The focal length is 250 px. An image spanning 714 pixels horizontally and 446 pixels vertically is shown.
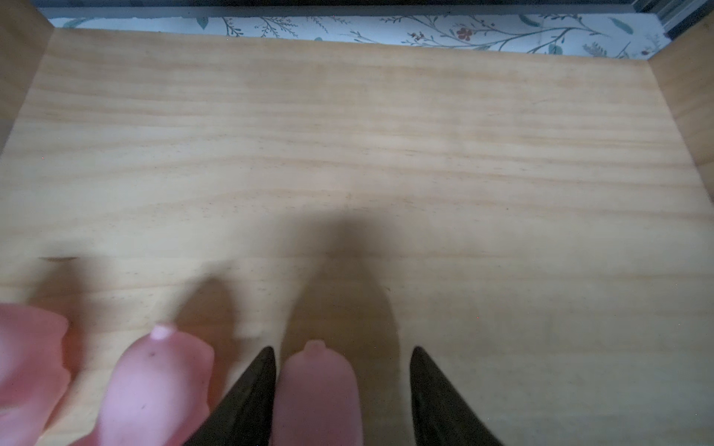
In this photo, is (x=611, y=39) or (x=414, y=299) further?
(x=611, y=39)

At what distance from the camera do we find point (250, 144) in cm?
13.0

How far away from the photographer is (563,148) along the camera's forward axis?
0.143 meters

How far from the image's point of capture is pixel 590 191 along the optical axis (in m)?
0.137

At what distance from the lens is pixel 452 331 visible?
0.111 meters

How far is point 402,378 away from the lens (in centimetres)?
10.5

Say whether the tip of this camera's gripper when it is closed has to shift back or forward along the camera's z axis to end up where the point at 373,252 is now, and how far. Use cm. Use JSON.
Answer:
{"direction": "forward", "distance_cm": 2.4}

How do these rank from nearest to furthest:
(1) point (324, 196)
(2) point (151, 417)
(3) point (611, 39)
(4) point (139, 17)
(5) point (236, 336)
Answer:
(2) point (151, 417) < (5) point (236, 336) < (1) point (324, 196) < (4) point (139, 17) < (3) point (611, 39)

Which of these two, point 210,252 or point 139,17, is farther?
point 139,17

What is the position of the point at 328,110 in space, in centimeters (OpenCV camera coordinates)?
(-0.8, -5.5, 13.9)

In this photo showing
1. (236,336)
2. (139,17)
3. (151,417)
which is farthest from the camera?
(139,17)

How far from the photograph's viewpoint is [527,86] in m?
0.154

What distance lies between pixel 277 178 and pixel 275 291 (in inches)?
2.01

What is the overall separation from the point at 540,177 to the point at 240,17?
0.947 feet

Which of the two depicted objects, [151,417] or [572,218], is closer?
[151,417]

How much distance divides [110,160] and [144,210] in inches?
1.26

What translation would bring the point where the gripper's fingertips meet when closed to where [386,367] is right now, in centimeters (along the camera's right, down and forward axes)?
(1.9, 0.9, 1.1)

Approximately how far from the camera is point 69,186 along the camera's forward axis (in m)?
0.117

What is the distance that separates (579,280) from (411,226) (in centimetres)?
8.5

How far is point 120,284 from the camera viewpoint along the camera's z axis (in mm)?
107

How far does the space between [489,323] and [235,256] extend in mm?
118

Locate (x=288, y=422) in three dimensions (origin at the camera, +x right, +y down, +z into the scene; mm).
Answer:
(-17, 60, 78)

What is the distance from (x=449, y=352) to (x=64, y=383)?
0.487 feet

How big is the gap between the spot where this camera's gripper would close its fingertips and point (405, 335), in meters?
0.032

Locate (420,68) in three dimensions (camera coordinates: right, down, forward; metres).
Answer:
(0.046, -0.084, 0.152)

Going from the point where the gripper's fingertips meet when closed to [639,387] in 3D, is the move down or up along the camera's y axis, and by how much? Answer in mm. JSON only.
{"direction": "down", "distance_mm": 20}

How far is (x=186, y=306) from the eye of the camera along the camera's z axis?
0.350 feet
